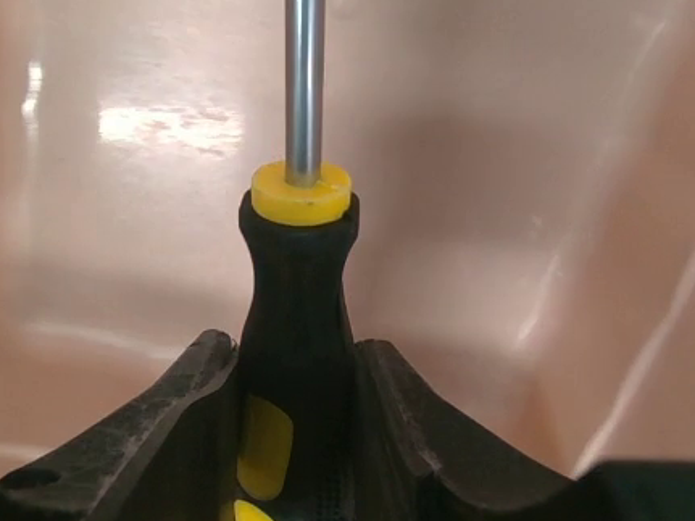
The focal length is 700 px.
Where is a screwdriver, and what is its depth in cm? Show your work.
Pixel: (299, 204)
Edge pixels: (244, 235), (355, 236)
Apparent size = sqrt((355 - 244)**2 + (236 - 235)**2) = 111 px
Actual size ~ 1.8 cm
Depth = focal length * actual size / apparent size = 700 * 1.8 / 111 = 11.4 cm
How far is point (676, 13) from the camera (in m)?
0.17
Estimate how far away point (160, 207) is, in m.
0.19
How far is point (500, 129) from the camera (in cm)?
18.2
